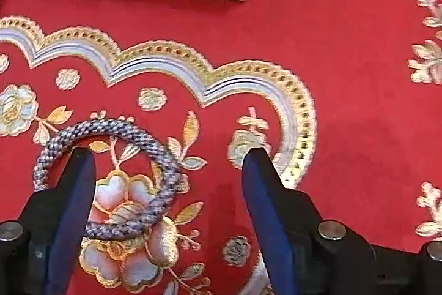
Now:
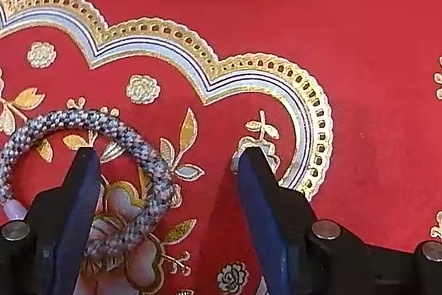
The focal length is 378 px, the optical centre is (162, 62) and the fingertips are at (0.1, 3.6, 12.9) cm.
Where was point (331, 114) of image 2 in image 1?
[313, 105]
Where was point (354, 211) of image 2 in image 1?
[339, 187]
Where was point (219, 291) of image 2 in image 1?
[225, 262]
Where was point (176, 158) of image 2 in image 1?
[182, 152]
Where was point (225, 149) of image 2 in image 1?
[223, 141]
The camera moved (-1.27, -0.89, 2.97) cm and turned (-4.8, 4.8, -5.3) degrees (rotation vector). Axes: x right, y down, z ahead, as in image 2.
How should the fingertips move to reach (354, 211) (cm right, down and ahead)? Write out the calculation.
Match in image 1: (339, 187)
Lens distortion: too large to triangulate
Estimated depth ≈ 11.7 cm
Right of the camera ≈ 7.0 cm
Down from the camera ≈ 5.4 cm
From the fingertips = (right, down, depth) - fingertips = (7.0, 5.4, 11.7) - (0.1, 3.6, 12.9) = (6.9, 1.8, -1.2) cm
Between the fingers? no
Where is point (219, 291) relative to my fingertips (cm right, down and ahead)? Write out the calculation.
Match in image 1: (225, 262)
Lens distortion: too large to triangulate
Estimated depth ≈ 11.1 cm
Right of the camera ≈ 1.9 cm
Down from the camera ≈ 7.8 cm
From the fingertips = (right, down, depth) - fingertips = (1.9, 7.8, 11.1) - (0.1, 3.6, 12.9) = (1.8, 4.2, -1.8) cm
Between the fingers? no
